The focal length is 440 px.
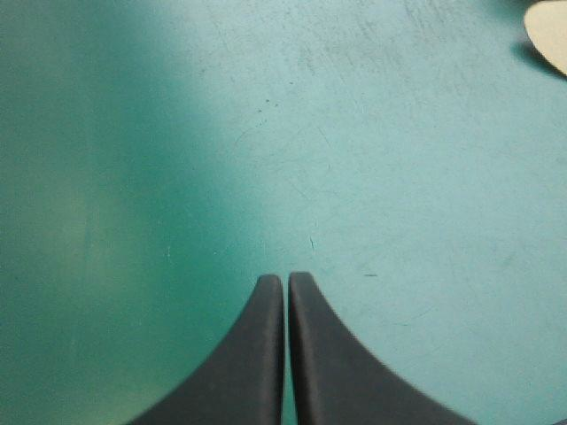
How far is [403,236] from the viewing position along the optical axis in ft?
1.13

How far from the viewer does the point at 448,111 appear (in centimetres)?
39.2

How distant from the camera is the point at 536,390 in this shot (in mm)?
287

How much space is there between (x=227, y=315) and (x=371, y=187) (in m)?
0.16

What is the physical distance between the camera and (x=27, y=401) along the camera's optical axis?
32.1 centimetres

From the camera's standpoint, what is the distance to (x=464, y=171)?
1.195 feet

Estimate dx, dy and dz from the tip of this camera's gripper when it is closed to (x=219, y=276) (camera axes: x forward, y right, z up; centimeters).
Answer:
(22.7, -5.0, -3.7)

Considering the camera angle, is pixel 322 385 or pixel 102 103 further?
pixel 102 103

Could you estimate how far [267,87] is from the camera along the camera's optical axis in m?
0.43

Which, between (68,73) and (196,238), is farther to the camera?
(68,73)

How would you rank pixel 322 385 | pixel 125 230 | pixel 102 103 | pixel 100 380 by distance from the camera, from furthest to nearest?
1. pixel 102 103
2. pixel 125 230
3. pixel 100 380
4. pixel 322 385

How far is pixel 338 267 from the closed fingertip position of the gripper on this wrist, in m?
0.23

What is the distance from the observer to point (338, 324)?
0.292 ft

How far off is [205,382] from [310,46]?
420 mm

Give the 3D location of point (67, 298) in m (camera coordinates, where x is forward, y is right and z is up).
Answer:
(0.354, -0.170, -0.087)

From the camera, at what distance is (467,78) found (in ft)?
1.33

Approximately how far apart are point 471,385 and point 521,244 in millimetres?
111

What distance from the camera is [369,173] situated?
0.37 meters

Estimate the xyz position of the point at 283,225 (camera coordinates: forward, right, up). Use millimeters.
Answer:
(361, 3, -29)

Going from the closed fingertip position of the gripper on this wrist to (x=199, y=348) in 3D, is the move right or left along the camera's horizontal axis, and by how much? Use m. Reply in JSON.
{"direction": "left", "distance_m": 0.061}

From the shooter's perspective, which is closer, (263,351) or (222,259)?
(263,351)

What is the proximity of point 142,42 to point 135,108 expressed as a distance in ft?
0.30

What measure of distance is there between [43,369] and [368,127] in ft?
1.07

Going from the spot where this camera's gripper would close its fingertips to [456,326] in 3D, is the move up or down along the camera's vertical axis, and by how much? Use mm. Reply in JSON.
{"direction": "down", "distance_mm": 64}

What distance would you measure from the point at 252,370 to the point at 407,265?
282 mm

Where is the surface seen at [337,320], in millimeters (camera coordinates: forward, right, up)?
(91, 12, -27)

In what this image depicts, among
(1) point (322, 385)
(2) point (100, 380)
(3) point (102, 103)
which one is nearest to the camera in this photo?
(1) point (322, 385)
